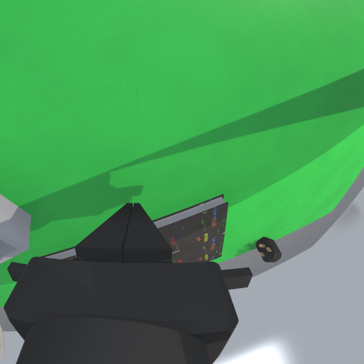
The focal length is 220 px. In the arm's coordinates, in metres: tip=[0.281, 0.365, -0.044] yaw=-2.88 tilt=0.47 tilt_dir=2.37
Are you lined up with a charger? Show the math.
Charger: pixel (271, 248)
Going straight down, the gripper lands at: (131, 197)
Offset right in the picture ≈ 0.191 m
Offset up in the picture ≈ -0.148 m
Picture right, in the arm's axes = (cos(yaw), sin(yaw)) = (cos(-2.88), sin(-2.88)) = (-0.966, -0.259)
Picture up, in the arm's axes = (-sin(yaw), cos(yaw)) = (0.259, -0.966)
Move = offset right * picture right + offset up * picture up = 0.191 * (-0.966, -0.259) + (-0.148) * (0.259, -0.966) = (-0.223, 0.093) m
New position = tip + move = (0.281, 0.365) + (-0.223, 0.093) = (0.058, 0.458) m
Length of the move = sqrt((-0.223)^2 + 0.093^2) = 0.242 m
Lined up (within 0.02 m)? 0.242 >= 0.02, so no
